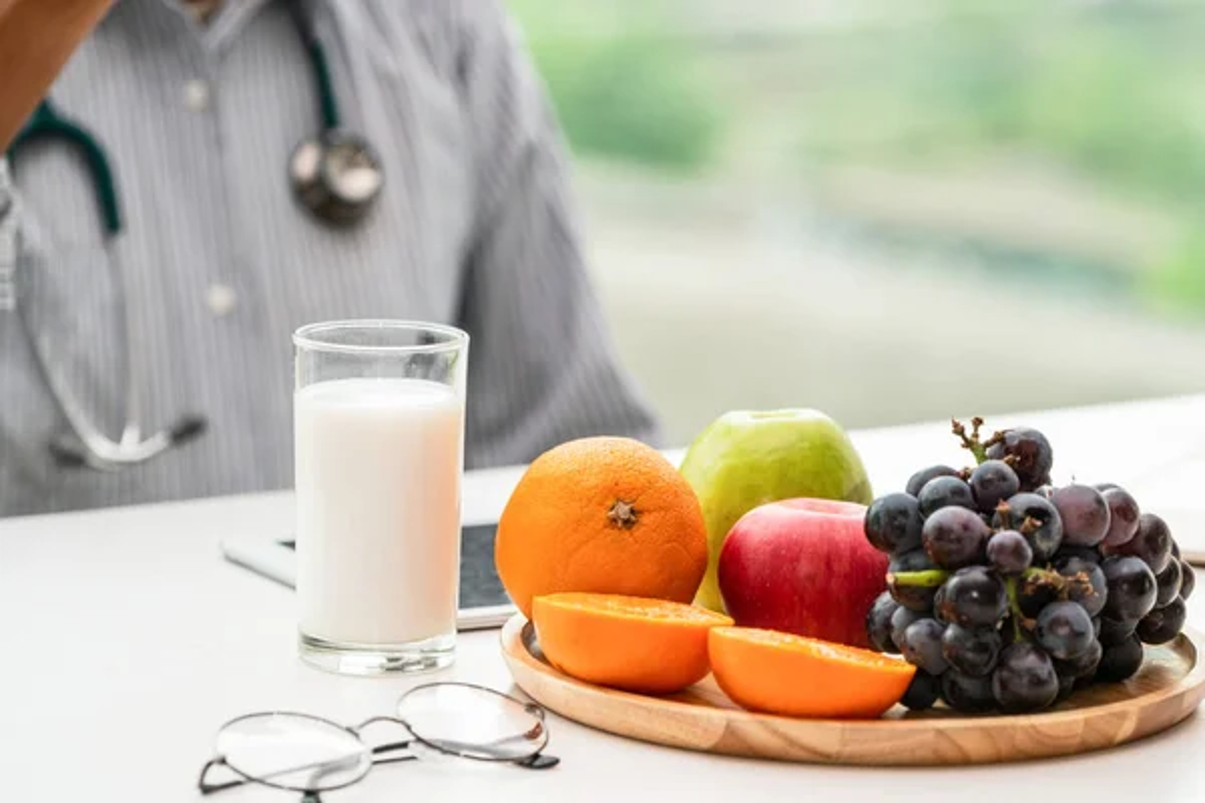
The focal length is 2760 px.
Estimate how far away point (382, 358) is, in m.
1.10
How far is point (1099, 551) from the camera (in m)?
1.02
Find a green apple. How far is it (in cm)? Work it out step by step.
Location: (768, 470)
Endpoints: (701, 504), (844, 430)
Size in pixels = sqrt((844 - 701)**2 + (504 - 430)**2) = 161 px
Actual size ~ 6.7 cm
Distance from the camera = focal length * actual size / size in pixels = 2760 * 6.7 / 161 = 114.9 cm
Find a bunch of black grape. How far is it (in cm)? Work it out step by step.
Location: (1019, 579)
Endpoints: (890, 567), (1191, 591)
Size in pixels = sqrt((1191 - 890)**2 + (591 - 567)**2) = 302 px
Actual size ~ 10.9 cm
Distance from the camera = focal length * actual size / size in pixels = 2760 * 10.9 / 302 = 99.6 cm
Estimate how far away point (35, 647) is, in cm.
112.7
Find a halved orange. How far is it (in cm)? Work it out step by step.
Location: (804, 675)
Endpoints: (709, 659), (906, 689)
Size in pixels = sqrt((906 - 709)**2 + (689 - 659)**2) = 199 px
Actual size ~ 7.1 cm
Distance from the camera = focal length * actual size / size in pixels = 2760 * 7.1 / 199 = 98.5 cm
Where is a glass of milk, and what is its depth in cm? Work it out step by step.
Location: (378, 494)
Endpoints: (378, 671), (382, 322)
Size in pixels = sqrt((382 - 378)**2 + (671 - 322)**2) = 349 px
Actual size ~ 13.8 cm
Distance from the camera = focal length * actual size / size in pixels = 2760 * 13.8 / 349 = 109.1 cm
